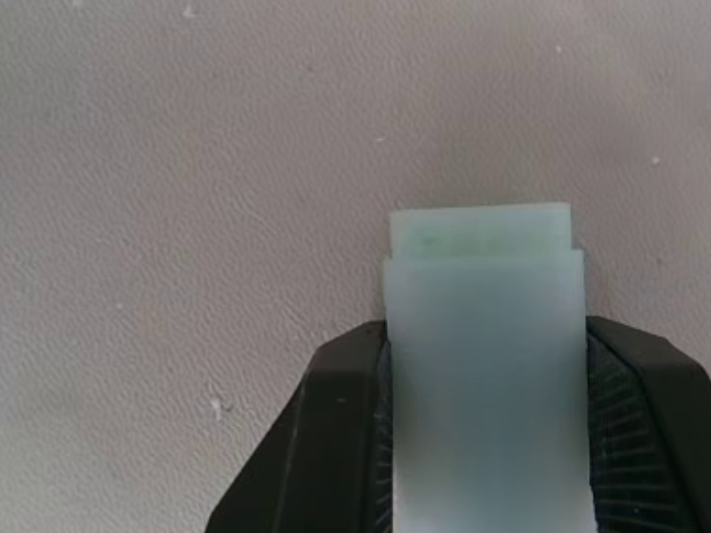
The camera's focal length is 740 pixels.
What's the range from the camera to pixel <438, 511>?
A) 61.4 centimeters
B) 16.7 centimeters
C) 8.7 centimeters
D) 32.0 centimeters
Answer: C) 8.7 centimeters
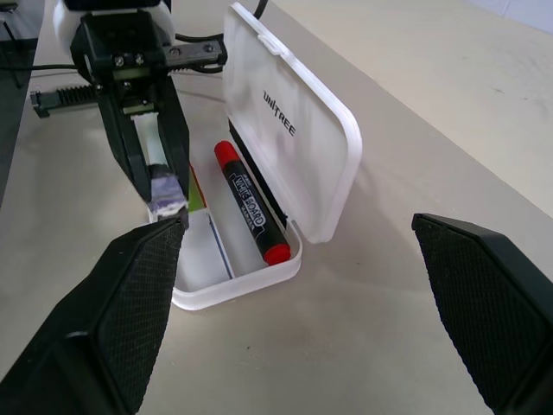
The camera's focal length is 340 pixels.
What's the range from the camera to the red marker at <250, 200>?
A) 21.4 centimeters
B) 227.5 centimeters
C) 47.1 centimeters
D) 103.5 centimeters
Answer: A) 21.4 centimeters
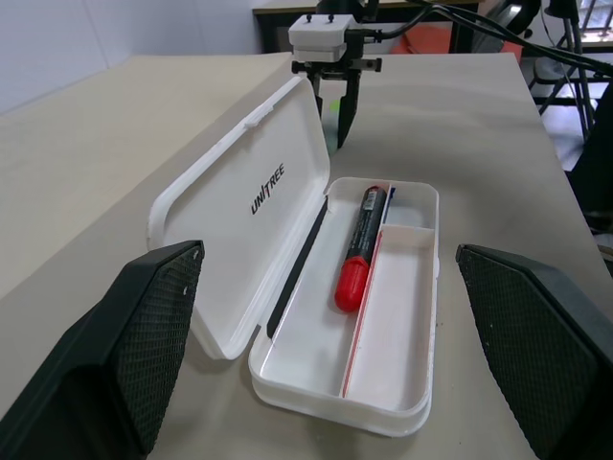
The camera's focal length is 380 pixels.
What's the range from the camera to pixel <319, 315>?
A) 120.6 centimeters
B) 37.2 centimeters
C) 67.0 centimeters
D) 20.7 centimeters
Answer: D) 20.7 centimeters
